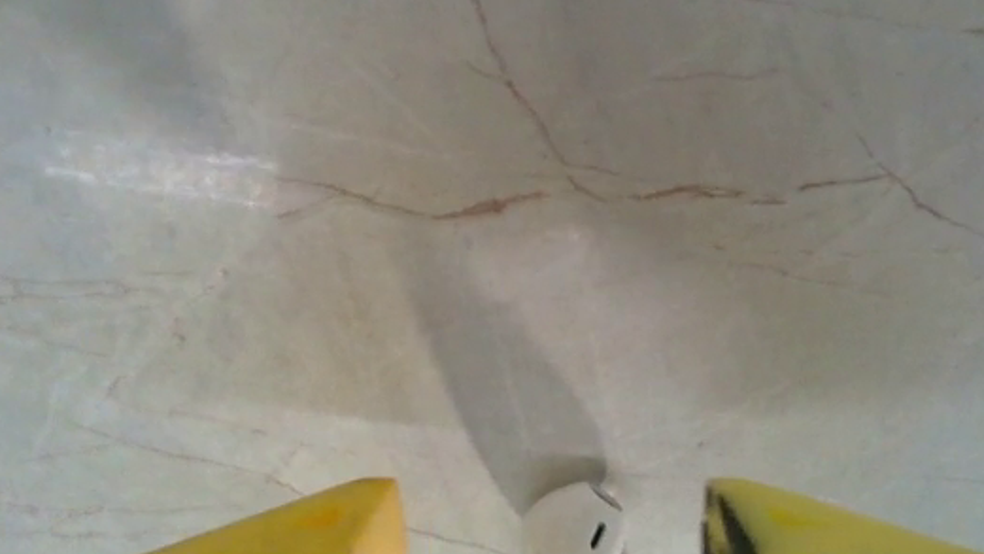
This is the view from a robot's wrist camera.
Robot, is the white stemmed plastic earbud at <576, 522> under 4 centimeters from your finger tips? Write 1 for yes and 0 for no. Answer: 1
